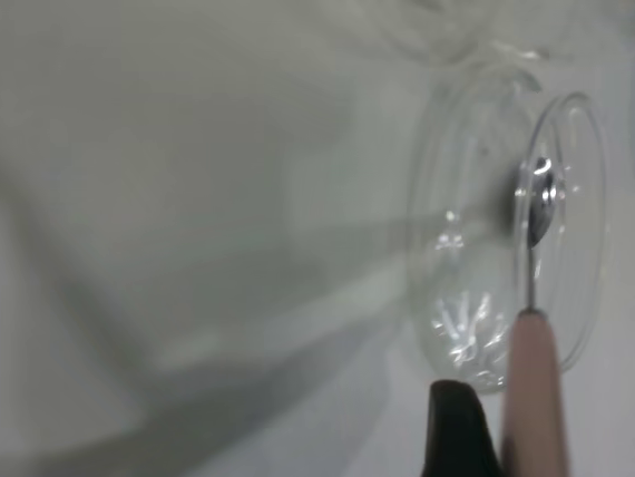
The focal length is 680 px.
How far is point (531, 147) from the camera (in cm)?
24.0
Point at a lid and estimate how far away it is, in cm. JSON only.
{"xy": [482, 144], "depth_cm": 20.7}
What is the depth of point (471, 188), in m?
0.204
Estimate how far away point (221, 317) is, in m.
0.123
